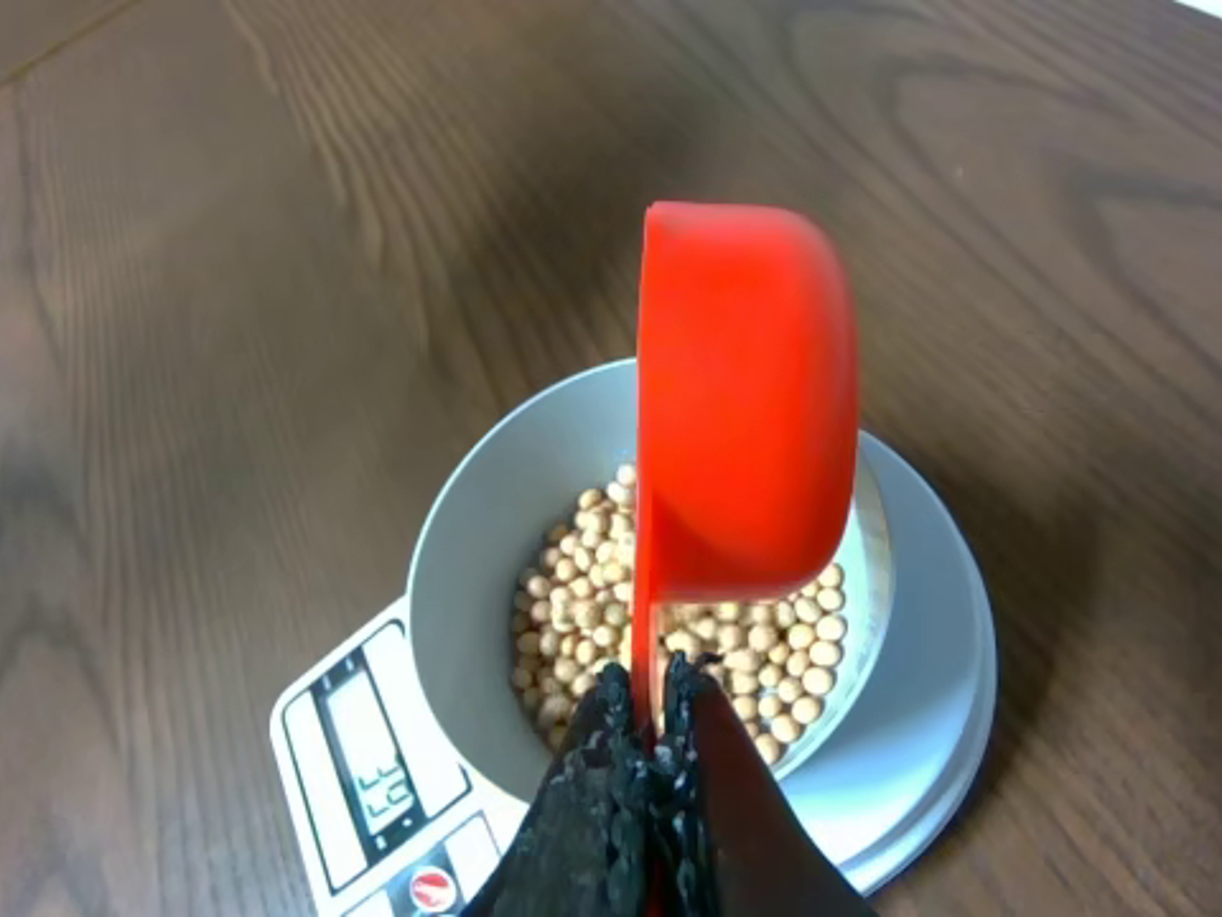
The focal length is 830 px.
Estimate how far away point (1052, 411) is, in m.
0.274
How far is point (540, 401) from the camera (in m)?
0.229
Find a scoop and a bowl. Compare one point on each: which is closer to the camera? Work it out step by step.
Scoop: at (747, 327), depth ≈ 10.1 cm
Bowl: at (553, 449), depth ≈ 23.8 cm
Compare the depths: 10.1 < 23.8
Answer: scoop
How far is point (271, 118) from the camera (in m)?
0.536
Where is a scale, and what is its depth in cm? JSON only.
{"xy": [400, 818], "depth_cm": 25.0}
